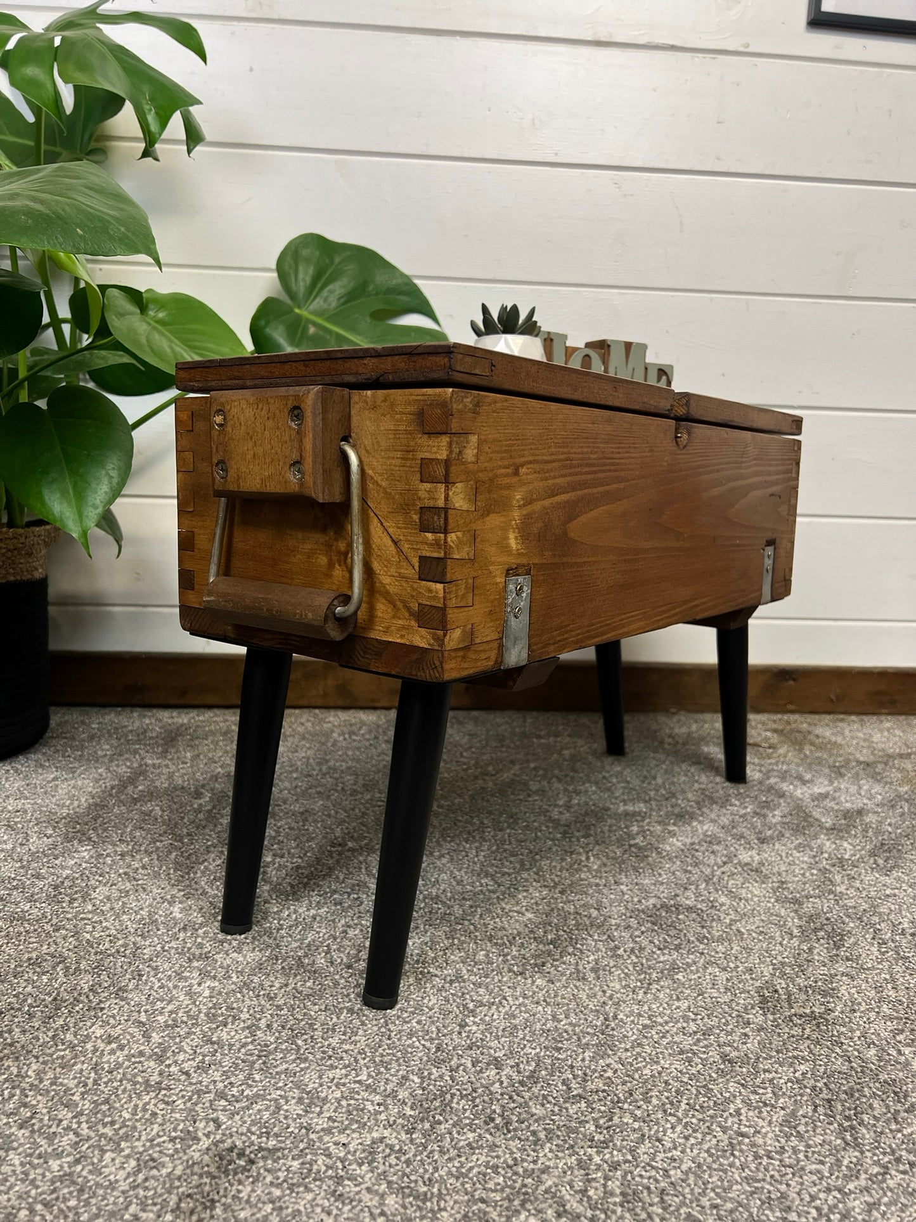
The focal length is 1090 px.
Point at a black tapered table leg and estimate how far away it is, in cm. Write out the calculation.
Position in the image: (404, 834)
Opposite edges: (378, 1007), (426, 685)
Size in pixels = √((426 - 378)² + (1007 - 685)²) = 326 px
Physical size ≈ 30.5 cm
Distance from the camera = focal length × physical size / size in pixels = 1090 × 30.5 / 326 = 102.0 cm
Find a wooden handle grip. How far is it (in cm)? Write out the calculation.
Position in the image: (279, 607)
Opposite edges: (204, 594), (354, 621)
Size in pixels = √((354 - 204)² + (621 - 594)²) = 152 px
Physical size ≈ 14.1 cm
Distance from the camera = focal length × physical size / size in pixels = 1090 × 14.1 / 152 = 101.1 cm
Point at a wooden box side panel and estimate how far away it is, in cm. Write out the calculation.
Position in the image: (611, 517)
Opposite edges: (442, 517), (794, 524)
Size in pixels = √((794 - 442)² + (524 - 517)²) = 352 px
Physical size ≈ 37.0 cm
Distance from the camera = focal length × physical size / size in pixels = 1090 × 37.0 / 352 = 114.6 cm
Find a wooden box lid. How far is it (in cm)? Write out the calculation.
Position in the image: (478, 378)
Opposite edges: (180, 363), (800, 417)
Size in pixels = √((800 - 180)² + (417 - 363)²) = 622 px
Physical size ≈ 57.8 cm
Distance from the camera = focal length × physical size / size in pixels = 1090 × 57.8 / 622 = 101.3 cm
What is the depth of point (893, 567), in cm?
216.2
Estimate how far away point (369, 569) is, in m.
0.99
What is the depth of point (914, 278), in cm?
205.0
